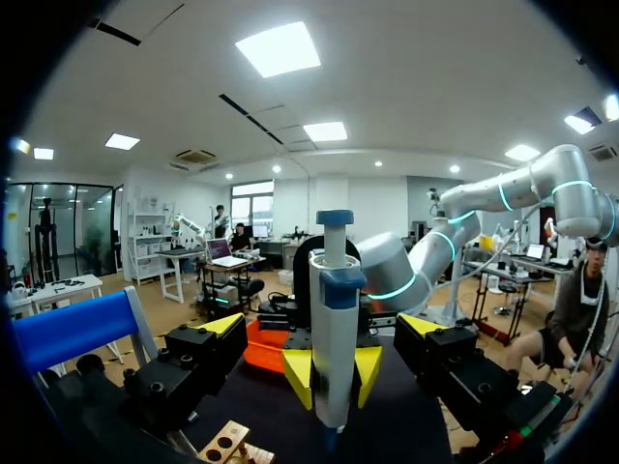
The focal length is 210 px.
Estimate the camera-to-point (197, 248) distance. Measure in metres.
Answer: Around 3.07 meters
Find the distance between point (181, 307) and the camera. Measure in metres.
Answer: Around 2.33 meters
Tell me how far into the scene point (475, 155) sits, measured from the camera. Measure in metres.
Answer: Around 2.91 meters
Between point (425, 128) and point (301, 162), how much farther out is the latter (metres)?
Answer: Around 1.83 meters
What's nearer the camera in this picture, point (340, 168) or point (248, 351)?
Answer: Point (248, 351)
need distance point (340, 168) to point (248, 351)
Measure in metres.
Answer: Around 4.78 meters
